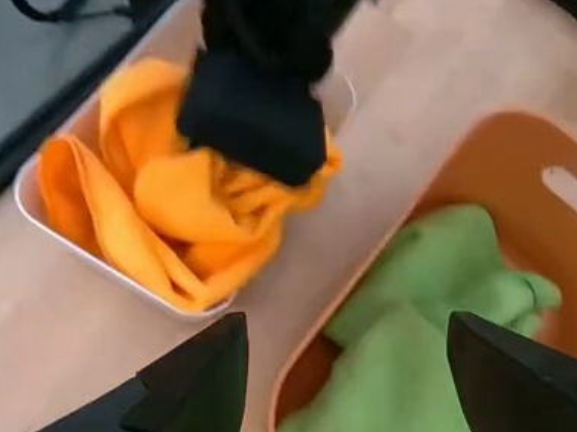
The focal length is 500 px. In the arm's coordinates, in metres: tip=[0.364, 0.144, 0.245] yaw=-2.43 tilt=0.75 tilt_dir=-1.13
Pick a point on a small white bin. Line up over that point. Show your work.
Small white bin: pixel (72, 238)
Spot straight below the gripper: (231, 413)
Error right in the picture ≈ -0.103 m
Error up in the picture ≈ 0.090 m
Picture right, in the arm's axes = (cos(yaw), sin(yaw)) = (cos(-2.43), sin(-2.43)) = (-0.757, -0.653)
Picture up, in the arm's axes = (-sin(yaw), cos(yaw)) = (0.653, -0.757)
Move = error right × picture right + error up × picture up = -0.103 × (-0.757, -0.653) + 0.090 × (0.653, -0.757) = (0.137, -0.001) m
Target = tip + move = (0.364, 0.144) + (0.137, -0.001) = (0.501, 0.143) m
Distance to move = √(0.137² + (-0.001)²) = 0.137 m
Lined up to begin with (within 0.02 m)? 0.137 ≥ 0.02, so no
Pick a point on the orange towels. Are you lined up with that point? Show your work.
Orange towels: pixel (154, 200)
Spot straight below the gripper: (231, 413)
Error right in the picture ≈ -0.058 m
Error up in the picture ≈ 0.107 m
Picture right, in the arm's axes = (cos(yaw), sin(yaw)) = (cos(-2.43), sin(-2.43)) = (-0.757, -0.653)
Picture up, in the arm's axes = (-sin(yaw), cos(yaw)) = (0.653, -0.757)
Move = error right × picture right + error up × picture up = -0.058 × (-0.757, -0.653) + 0.107 × (0.653, -0.757) = (0.114, -0.043) m
Target = tip + move = (0.364, 0.144) + (0.114, -0.043) = (0.478, 0.101) m
Distance to move = √(0.114² + (-0.043)²) = 0.122 m
Lined up (within 0.02 m)? 0.122 ≥ 0.02, so no
